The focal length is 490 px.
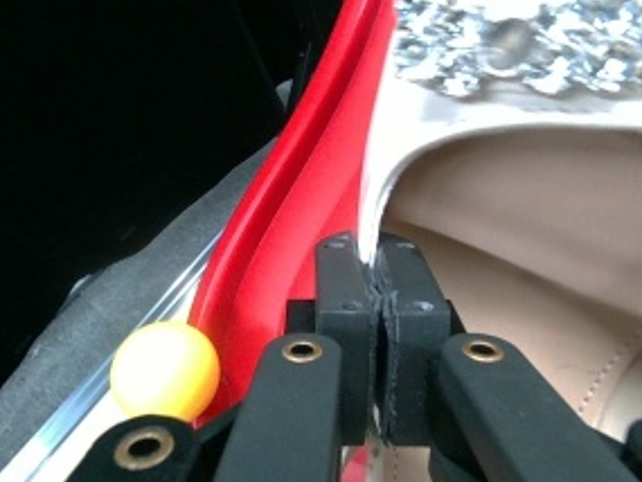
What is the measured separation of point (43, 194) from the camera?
1.121m

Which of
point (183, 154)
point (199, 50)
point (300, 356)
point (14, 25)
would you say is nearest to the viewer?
point (300, 356)

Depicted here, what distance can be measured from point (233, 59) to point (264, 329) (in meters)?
1.230

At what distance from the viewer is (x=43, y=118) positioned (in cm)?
103.3

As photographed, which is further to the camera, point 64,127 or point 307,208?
point 64,127

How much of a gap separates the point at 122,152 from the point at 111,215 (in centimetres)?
17.9

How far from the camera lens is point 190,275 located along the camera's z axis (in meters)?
1.326

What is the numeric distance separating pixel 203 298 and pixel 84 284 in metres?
1.377

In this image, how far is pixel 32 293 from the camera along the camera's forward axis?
4.046 ft

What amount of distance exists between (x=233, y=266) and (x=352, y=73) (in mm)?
74

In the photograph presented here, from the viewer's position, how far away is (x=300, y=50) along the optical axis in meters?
1.405

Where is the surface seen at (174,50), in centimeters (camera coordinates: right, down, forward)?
(-34.1, -44.4, 114.5)

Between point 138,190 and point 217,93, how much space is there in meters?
0.328

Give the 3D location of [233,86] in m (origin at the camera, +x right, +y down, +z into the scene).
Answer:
(-0.234, -0.412, 1.313)

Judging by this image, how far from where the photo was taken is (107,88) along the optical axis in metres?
1.090

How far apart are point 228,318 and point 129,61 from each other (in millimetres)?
1091

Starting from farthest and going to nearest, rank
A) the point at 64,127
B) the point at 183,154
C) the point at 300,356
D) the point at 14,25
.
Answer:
1. the point at 183,154
2. the point at 64,127
3. the point at 14,25
4. the point at 300,356

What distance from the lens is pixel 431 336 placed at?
0.254 ft

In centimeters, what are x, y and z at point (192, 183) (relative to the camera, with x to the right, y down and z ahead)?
(-36.4, -16.3, 139.6)

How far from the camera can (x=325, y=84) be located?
155mm

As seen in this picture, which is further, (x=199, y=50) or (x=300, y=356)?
(x=199, y=50)

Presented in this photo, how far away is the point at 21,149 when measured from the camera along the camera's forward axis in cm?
103.3

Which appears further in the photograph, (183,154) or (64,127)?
(183,154)
